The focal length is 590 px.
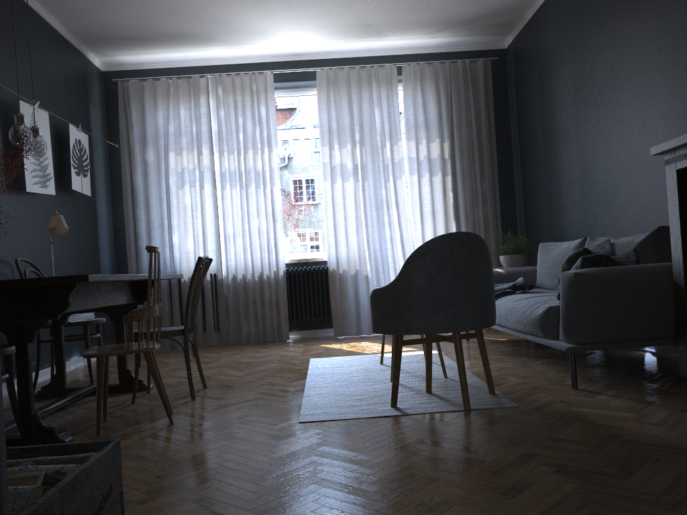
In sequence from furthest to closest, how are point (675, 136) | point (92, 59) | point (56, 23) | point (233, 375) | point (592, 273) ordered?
point (92, 59), point (56, 23), point (233, 375), point (675, 136), point (592, 273)

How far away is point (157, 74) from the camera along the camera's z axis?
628 cm

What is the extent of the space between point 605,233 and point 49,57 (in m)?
4.72

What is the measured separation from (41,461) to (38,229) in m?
3.90

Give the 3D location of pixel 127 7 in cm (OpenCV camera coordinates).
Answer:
(-181, -217, 498)

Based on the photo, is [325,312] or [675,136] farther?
[325,312]

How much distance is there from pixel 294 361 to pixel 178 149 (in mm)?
2774

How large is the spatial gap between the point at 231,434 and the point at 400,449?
0.78 metres

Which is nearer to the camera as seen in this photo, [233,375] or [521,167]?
[233,375]

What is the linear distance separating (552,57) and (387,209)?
2.07 m

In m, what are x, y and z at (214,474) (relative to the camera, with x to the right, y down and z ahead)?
(-0.44, 0.71, 2.04)

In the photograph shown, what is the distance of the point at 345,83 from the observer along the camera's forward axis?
242 inches

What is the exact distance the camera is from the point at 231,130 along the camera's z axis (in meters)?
6.11

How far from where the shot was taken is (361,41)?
19.9ft

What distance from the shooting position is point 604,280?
290 centimetres

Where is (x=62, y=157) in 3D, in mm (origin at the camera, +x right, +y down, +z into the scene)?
(-2433, -943, 5142)

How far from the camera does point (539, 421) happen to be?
7.98ft

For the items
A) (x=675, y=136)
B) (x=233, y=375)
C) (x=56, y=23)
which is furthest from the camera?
(x=56, y=23)

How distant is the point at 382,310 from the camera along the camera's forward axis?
9.25 ft

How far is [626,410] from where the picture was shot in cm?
251

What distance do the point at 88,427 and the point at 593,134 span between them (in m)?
3.95

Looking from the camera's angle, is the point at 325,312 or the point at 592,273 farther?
the point at 325,312

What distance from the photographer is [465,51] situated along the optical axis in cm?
638
